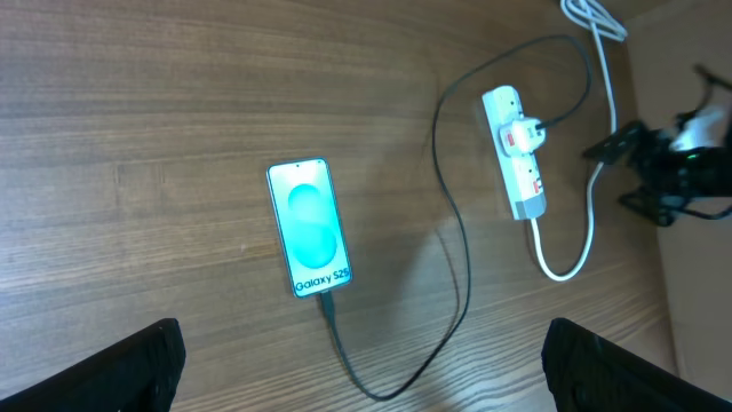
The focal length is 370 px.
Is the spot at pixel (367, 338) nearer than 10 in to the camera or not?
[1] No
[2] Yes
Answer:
[1] No
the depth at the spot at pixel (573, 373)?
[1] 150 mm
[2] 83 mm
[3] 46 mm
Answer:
[2] 83 mm
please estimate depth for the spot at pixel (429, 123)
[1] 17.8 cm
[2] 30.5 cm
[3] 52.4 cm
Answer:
[3] 52.4 cm
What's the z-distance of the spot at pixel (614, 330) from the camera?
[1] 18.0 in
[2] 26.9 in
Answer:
[2] 26.9 in
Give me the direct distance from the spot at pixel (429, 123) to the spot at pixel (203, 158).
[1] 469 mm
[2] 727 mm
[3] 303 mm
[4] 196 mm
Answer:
[3] 303 mm
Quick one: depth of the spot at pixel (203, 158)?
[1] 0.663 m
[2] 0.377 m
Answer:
[2] 0.377 m
